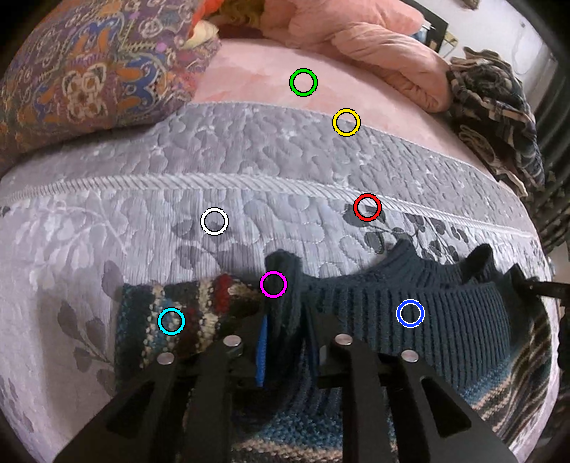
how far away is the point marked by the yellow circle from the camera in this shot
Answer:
~26.2 centimetres.
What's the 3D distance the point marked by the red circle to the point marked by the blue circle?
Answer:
~10.2 centimetres.
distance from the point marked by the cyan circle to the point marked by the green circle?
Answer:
~41.0 centimetres.
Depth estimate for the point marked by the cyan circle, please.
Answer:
~9.6 centimetres.
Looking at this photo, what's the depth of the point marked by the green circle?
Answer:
~32.0 centimetres.
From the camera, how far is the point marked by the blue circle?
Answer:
~12.5 centimetres.
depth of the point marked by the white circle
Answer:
~15.1 centimetres.
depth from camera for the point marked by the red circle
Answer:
~18.7 centimetres.
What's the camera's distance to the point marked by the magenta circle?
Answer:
~11.3 centimetres.
